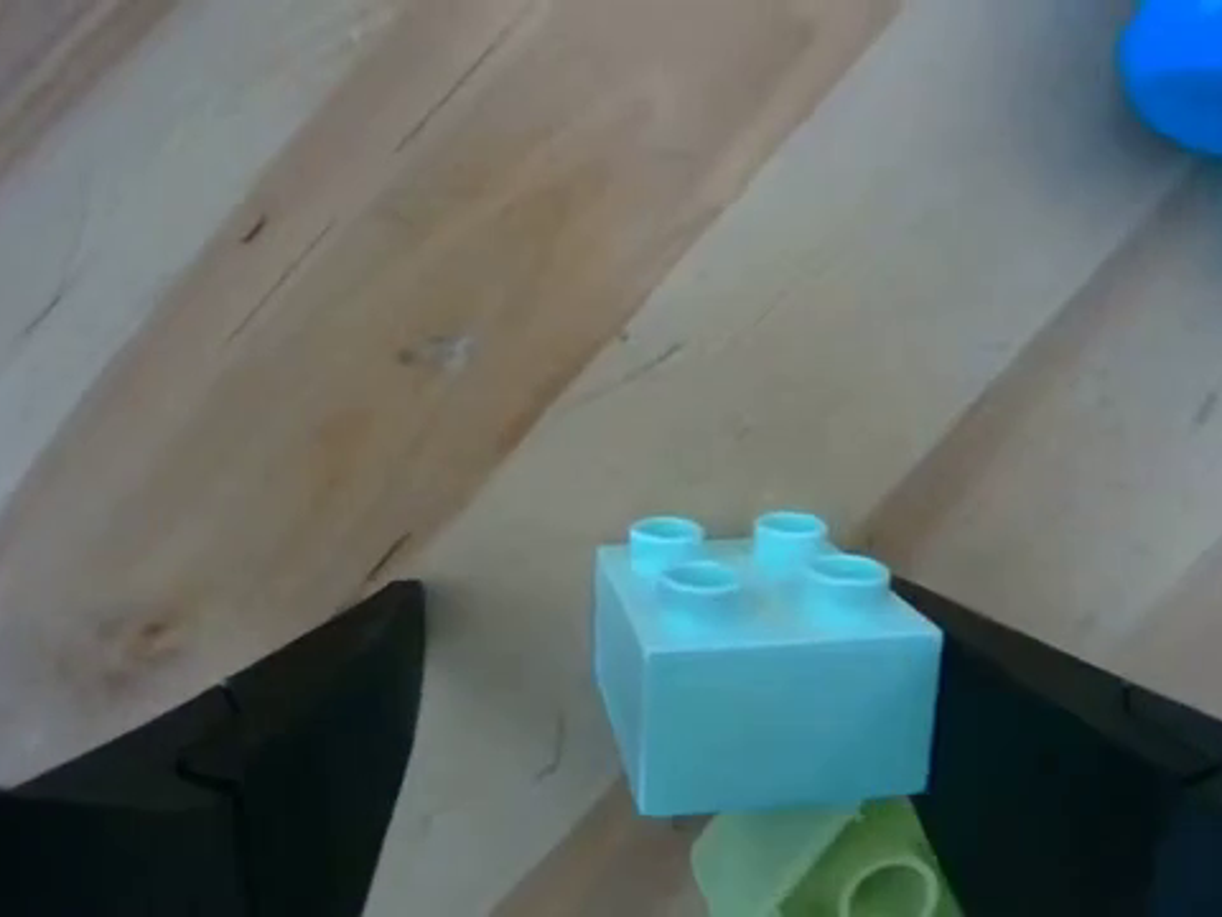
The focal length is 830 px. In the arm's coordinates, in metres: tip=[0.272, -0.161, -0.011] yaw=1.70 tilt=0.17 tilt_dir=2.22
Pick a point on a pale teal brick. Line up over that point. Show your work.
Pale teal brick: pixel (770, 663)
Spot straight below the gripper: (653, 610)
Error right in the picture: about 0.004 m
Error up in the picture: about 0.008 m (as if seen from straight overhead; perspective puts the point's pixel below the landing spot)
Picture right, in the arm's axes = (cos(yaw), sin(yaw)) = (cos(1.70), sin(1.70)) = (-0.129, 0.992)
Picture up, in the arm's axes = (-sin(yaw), cos(yaw)) = (-0.992, -0.129)
Move = error right * picture right + error up * picture up = 0.004 * (-0.129, 0.992) + 0.008 * (-0.992, -0.129) = (-0.008, 0.003) m
New position = tip + move = (0.272, -0.161) + (-0.008, 0.003) = (0.264, -0.158) m
Length of the move = sqrt((-0.008)^2 + 0.003^2) = 0.009 m
Lined up before moving (within 0.02 m)? 0.009 < 0.02, so yes
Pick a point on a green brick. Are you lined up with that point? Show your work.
Green brick: pixel (828, 864)
Spot straight below the gripper: (653, 610)
Error right in the picture: about 0.018 m
Error up in the picture: about -0.027 m
Picture right, in the arm's axes = (cos(yaw), sin(yaw)) = (cos(1.70), sin(1.70)) = (-0.129, 0.992)
Picture up, in the arm's axes = (-sin(yaw), cos(yaw)) = (-0.992, -0.129)
Move = error right * picture right + error up * picture up = 0.018 * (-0.129, 0.992) + (-0.027) * (-0.992, -0.129) = (0.024, 0.021) m
New position = tip + move = (0.272, -0.161) + (0.024, 0.021) = (0.296, -0.140) m
Length of the move = sqrt(0.024^2 + 0.021^2) = 0.032 m
Lined up (within 0.02 m)? 0.032 >= 0.02, so no
